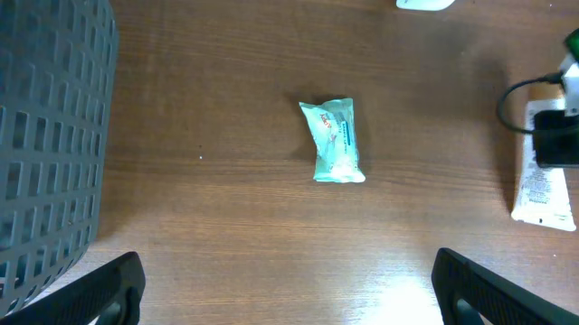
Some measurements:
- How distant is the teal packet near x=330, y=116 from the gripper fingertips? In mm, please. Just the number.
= 323
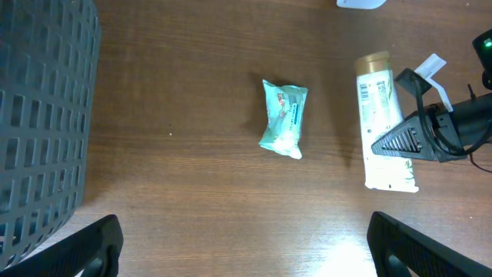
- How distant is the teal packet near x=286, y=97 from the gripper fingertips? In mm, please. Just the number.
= 327
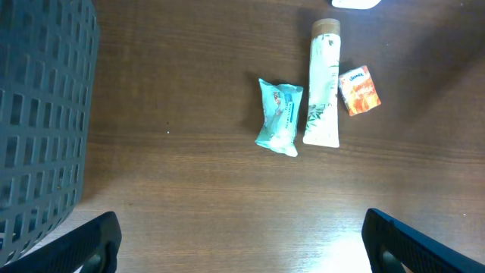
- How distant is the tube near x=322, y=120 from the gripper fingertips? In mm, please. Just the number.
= 336
